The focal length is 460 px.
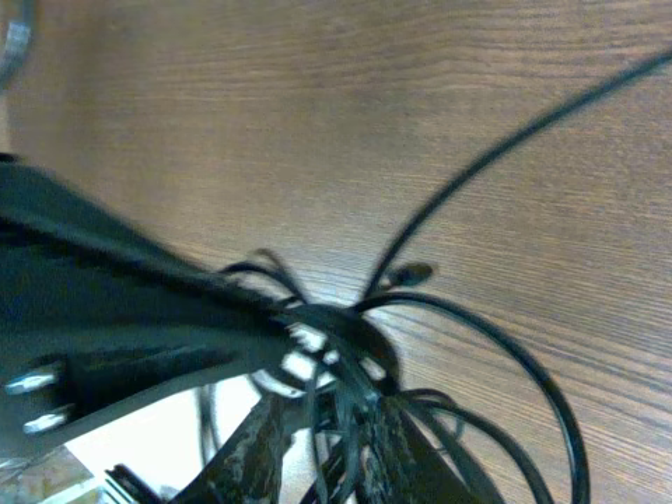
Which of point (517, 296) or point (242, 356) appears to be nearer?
point (242, 356)

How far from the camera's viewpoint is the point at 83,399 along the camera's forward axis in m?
0.116

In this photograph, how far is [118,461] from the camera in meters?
0.635

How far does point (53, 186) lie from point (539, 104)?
0.236 m

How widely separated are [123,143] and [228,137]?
194mm

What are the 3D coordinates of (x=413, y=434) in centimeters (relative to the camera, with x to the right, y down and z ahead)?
(1.3, 3.0, 7.4)

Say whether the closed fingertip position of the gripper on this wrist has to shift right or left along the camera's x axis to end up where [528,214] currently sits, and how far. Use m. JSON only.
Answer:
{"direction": "right", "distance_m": 0.110}

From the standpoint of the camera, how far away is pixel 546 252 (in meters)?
0.254

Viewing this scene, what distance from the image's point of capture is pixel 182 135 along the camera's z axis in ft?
1.497

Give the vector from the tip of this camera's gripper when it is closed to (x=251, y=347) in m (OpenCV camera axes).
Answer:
(-0.022, -0.009, 0.026)

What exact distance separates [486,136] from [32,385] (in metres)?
0.249

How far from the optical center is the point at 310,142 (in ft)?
1.156

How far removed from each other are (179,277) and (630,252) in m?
0.220

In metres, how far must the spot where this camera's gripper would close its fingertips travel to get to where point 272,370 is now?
0.042

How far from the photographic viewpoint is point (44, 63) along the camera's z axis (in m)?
0.649

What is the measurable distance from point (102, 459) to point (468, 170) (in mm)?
683

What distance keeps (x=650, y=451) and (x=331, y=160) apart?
262 mm

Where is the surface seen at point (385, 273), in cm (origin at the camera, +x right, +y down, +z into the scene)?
(3.5, 1.5, 32.2)

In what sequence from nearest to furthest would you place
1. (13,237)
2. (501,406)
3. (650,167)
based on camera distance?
(13,237)
(650,167)
(501,406)

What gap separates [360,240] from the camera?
0.332 meters

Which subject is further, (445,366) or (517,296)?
(445,366)

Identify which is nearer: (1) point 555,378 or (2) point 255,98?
(1) point 555,378

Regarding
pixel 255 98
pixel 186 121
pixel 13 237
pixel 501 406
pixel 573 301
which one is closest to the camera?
pixel 13 237

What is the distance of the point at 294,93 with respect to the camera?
1.172 ft

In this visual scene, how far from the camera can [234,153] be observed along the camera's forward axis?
1.345 feet

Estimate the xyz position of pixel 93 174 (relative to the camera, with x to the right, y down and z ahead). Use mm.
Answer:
(-317, -102, 588)

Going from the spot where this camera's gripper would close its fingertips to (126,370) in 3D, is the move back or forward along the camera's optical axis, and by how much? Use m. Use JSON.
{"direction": "forward", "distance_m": 0.025}
